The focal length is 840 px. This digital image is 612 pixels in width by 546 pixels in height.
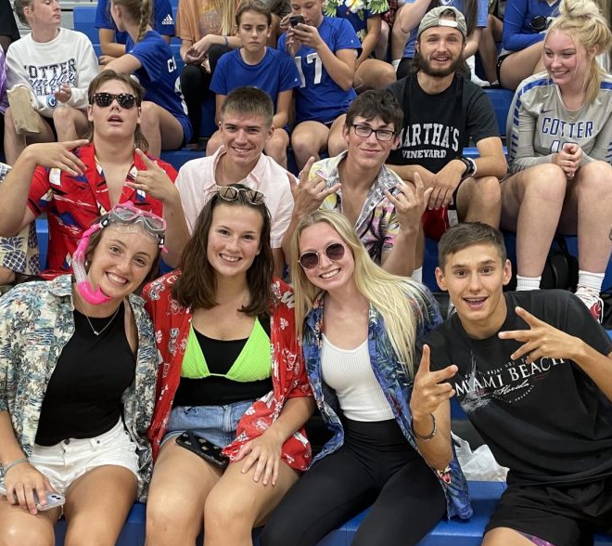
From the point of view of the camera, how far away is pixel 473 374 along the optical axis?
1.89 metres

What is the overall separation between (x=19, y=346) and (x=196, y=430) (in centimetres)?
47

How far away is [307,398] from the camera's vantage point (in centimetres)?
211

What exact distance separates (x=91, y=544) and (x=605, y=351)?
1.19 metres

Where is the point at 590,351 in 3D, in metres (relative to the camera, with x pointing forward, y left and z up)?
(1.76, -0.60, -0.17)

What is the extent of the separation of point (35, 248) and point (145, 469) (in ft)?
2.86

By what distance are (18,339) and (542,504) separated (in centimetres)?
124

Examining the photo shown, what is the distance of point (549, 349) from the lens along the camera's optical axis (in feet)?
5.72

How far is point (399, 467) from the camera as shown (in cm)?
203

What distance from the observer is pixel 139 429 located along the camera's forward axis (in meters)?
2.05

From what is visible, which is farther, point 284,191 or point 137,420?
point 284,191

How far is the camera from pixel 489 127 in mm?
2836

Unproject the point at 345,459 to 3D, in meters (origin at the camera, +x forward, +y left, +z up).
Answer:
(2.04, -0.10, -0.45)

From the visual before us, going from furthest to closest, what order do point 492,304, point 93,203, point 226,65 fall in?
1. point 226,65
2. point 93,203
3. point 492,304

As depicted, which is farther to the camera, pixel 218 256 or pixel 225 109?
pixel 225 109

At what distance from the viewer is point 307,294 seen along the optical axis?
2093 mm

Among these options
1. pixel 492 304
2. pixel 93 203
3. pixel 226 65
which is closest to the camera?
pixel 492 304

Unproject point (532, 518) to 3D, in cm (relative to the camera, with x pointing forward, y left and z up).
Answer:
(184, -50, -54)

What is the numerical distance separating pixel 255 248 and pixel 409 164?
3.27 ft

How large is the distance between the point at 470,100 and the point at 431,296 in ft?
3.27

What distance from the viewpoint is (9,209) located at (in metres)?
2.37

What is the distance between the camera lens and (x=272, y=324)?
6.85 ft

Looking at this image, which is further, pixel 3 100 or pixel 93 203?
pixel 3 100
